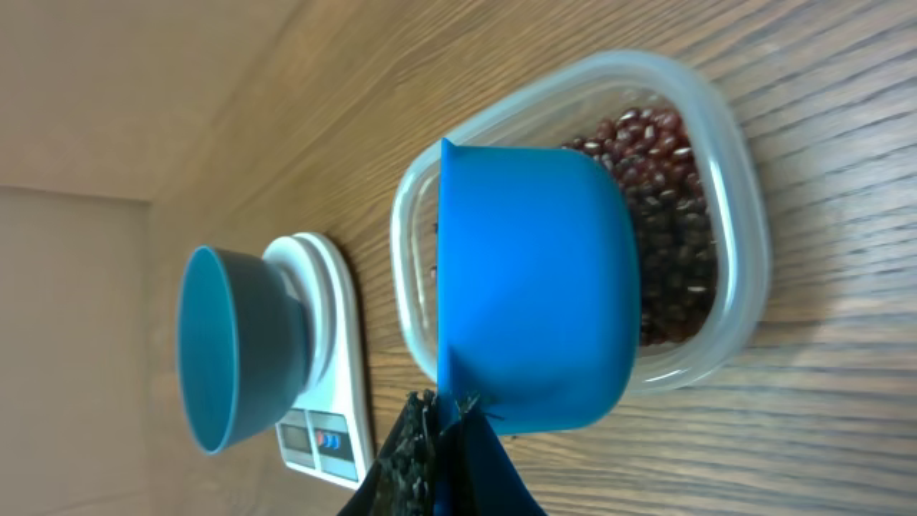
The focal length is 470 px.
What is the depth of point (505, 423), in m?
0.103
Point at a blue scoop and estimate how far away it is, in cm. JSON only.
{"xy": [536, 252], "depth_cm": 10.3}
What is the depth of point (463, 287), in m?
0.100
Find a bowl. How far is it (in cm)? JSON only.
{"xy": [555, 109], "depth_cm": 17.8}
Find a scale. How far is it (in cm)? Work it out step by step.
Pixel: (323, 429)
Opposite edges: (301, 233), (329, 481)
Apparent span = sqrt((329 - 301)**2 + (481 - 233)**2) = 250 px
Real span ~ 21.6 cm
Distance = focal length * real span / apparent span = 470 * 21.6 / 250 = 40.6 cm
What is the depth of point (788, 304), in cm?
17.7
